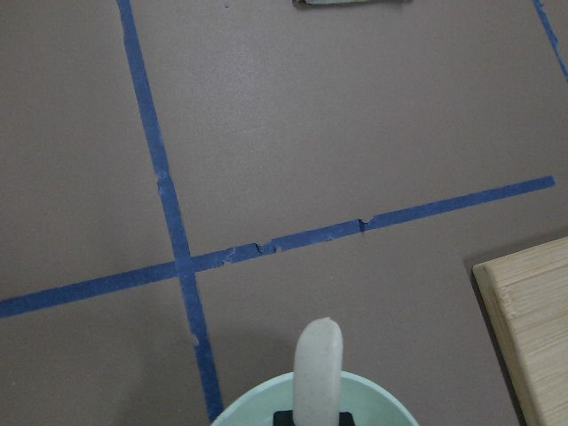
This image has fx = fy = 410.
Of point (217, 280) and point (460, 150), the camera is closer to point (217, 280).
Measured from the camera, point (430, 270) is 11.9 inches away.
Going straight from point (217, 280) to point (224, 125) covers 4.2 inches.
